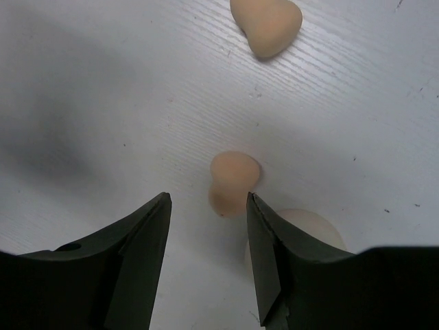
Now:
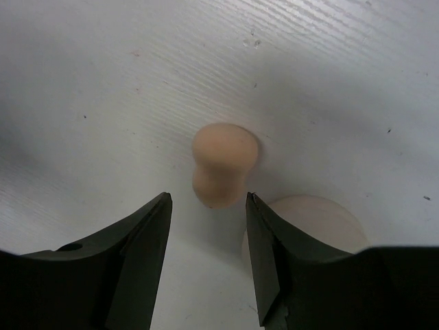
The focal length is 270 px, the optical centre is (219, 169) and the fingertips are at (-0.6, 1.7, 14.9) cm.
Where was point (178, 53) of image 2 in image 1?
[201, 101]
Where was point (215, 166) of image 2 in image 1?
[226, 182]
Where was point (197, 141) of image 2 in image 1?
[213, 164]
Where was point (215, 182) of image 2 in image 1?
[226, 195]
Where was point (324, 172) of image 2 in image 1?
[309, 190]
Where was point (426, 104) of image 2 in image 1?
[378, 140]
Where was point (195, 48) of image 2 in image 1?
[214, 97]
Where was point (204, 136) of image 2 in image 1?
[218, 160]
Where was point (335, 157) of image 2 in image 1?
[316, 178]
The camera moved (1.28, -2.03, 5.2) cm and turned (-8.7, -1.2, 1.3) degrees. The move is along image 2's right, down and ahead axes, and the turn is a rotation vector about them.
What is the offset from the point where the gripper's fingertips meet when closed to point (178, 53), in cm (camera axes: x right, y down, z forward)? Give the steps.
In image 1: (201, 101)
Lens distortion: small
Without the rotation = (201, 101) rotated by (8.7, 1.2, -1.3) degrees = (204, 56)
Parallax in x = 204 − 178 = 26 px
Pixels from centre = 204 − 219 = -15 px
Depth = (focal length × move right − pixels from centre × move ahead) / parallax = (270 × 1.28 − (-15) × 5.2) / 26 = (345.6 − (-78)) / 26 = 423.6 / 26 = 16.3 cm
Right of the camera = (x − centre x) × depth / focal length = (178 − 219) × 16.3 / 270 = -2.5 cm
Down from the camera = (y − centre y) × depth / focal length = (53 − 169) × 16.3 / 270 = -7.0 cm
Offset = (right, down, depth) − fingertips = (-2.5, -7.0, 16.3) − (-0.6, 1.7, 14.9) = (-1.9, -8.7, 1.4) cm
Between the fingers? no
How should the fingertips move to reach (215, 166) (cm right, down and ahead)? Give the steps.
In image 1: (226, 182)
Lens distortion: small
Without the rotation = (226, 182) rotated by (8.7, 1.2, -1.3) degrees = (232, 141)
Parallax in y = 141 − 166 = -25 px
Pixels from centre = 141 − 169 = -28 px
Depth = (focal length × move down − pixels from centre × move ahead) / parallax = (270 × (-2.03) − (-28) × 5.2) / (-25) = (-548.1 − (-145.6)) / (-25) = -402.5 / (-25) = 16.1 cm
Right of the camera = (x − centre x) × depth / focal length = (215 − 219) × 16.1 / 270 = -0.2 cm
Down from the camera = (y − centre y) × depth / focal length = (166 − 169) × 16.1 / 270 = -0.2 cm
Offset = (right, down, depth) − fingertips = (-0.2, -0.2, 16.1) − (-0.6, 1.7, 14.9) = (0.4, -1.9, 1.2) cm
Between the fingers? no
